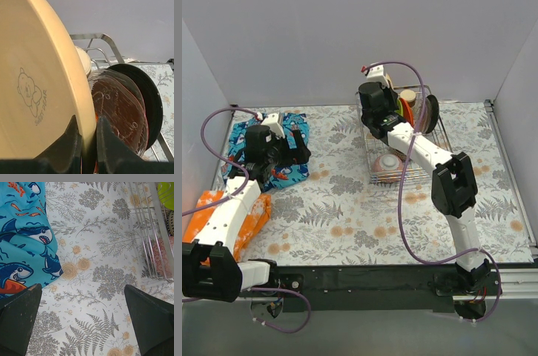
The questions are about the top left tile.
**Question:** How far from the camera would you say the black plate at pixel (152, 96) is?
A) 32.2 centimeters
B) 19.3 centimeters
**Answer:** A) 32.2 centimeters

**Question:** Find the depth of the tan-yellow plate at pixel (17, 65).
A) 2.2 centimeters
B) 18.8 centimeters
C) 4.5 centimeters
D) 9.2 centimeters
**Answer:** B) 18.8 centimeters

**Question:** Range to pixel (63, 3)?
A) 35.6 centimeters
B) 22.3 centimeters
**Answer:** A) 35.6 centimeters

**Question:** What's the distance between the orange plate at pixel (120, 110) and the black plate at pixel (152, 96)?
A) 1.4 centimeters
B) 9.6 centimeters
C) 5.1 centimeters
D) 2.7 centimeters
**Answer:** C) 5.1 centimeters

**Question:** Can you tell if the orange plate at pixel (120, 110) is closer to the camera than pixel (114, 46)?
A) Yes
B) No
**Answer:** A) Yes

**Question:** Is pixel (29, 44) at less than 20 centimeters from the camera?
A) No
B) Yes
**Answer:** B) Yes

